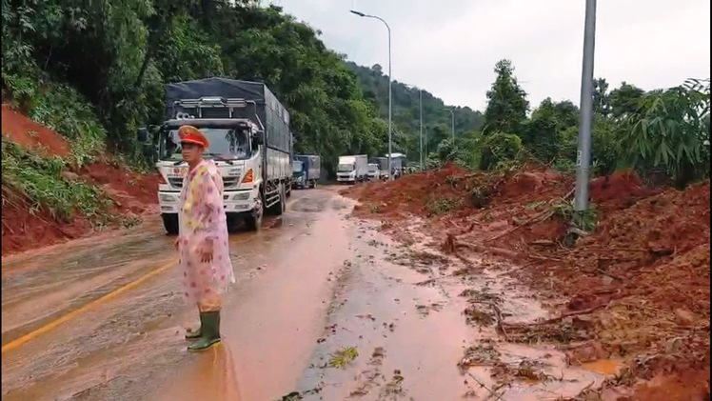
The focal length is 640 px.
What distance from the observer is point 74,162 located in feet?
62.5

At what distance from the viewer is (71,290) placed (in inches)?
322

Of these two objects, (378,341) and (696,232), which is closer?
(378,341)

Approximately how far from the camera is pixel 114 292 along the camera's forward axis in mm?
7973

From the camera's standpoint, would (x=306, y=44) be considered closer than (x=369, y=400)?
No

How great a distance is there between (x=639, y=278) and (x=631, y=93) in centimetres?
1023

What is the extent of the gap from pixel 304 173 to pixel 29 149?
27.3 m

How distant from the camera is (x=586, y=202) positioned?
34.3ft

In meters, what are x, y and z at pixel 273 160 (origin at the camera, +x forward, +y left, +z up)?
(18.83, 2.42, 1.18)

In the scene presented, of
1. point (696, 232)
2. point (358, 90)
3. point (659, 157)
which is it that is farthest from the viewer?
point (358, 90)

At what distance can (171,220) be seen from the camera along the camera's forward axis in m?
14.2

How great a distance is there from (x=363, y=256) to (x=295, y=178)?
103 ft

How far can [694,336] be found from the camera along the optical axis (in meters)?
4.90

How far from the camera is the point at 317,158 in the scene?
47312 millimetres

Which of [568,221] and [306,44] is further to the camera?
[306,44]

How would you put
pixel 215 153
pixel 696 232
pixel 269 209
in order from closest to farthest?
pixel 696 232 → pixel 215 153 → pixel 269 209

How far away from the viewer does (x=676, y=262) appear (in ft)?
23.0

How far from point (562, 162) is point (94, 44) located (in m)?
16.9

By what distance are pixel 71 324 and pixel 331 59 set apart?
1998 inches

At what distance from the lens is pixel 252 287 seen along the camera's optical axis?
27.5ft

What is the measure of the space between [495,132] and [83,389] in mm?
25111

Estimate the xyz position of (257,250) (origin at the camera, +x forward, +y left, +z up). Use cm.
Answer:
(1176, 181, -93)

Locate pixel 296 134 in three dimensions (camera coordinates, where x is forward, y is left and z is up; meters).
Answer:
(46.09, 4.29, 4.73)
